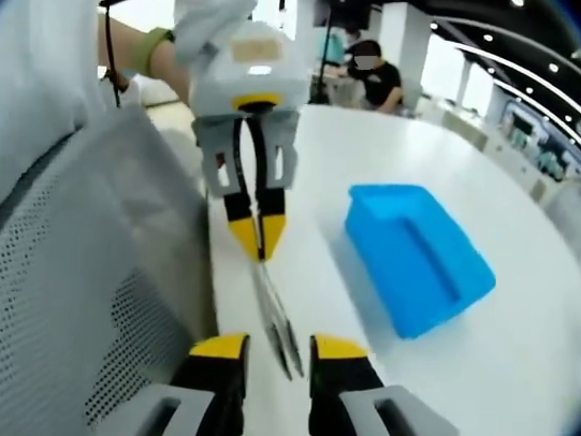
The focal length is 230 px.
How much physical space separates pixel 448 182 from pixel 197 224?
0.513 m

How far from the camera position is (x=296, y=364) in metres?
0.151

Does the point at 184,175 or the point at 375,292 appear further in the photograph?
the point at 184,175

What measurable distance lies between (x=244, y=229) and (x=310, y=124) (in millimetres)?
456

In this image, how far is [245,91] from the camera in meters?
0.106

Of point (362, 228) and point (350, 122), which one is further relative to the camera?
point (350, 122)

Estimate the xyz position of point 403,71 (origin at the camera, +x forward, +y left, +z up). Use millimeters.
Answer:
(2724, -1821, 2314)

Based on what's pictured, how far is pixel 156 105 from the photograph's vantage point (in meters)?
3.324

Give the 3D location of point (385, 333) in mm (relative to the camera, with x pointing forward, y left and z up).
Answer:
(175, -87, -103)

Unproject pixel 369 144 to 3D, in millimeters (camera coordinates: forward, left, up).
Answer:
(501, -191, 175)

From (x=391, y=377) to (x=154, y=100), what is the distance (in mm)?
4647

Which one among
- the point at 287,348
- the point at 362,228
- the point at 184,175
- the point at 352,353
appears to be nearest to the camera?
the point at 352,353

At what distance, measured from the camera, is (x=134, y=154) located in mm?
171

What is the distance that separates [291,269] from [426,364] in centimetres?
16.8

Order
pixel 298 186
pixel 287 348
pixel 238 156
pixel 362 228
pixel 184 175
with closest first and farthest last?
pixel 287 348, pixel 238 156, pixel 362 228, pixel 184 175, pixel 298 186

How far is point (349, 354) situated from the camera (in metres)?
0.079

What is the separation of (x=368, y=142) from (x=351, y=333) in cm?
45.9

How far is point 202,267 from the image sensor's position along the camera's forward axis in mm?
222

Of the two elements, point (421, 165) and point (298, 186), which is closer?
point (298, 186)

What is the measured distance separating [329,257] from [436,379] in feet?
0.571

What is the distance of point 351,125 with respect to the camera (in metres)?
0.597

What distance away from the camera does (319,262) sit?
229 mm

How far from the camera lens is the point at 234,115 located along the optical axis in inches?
6.18
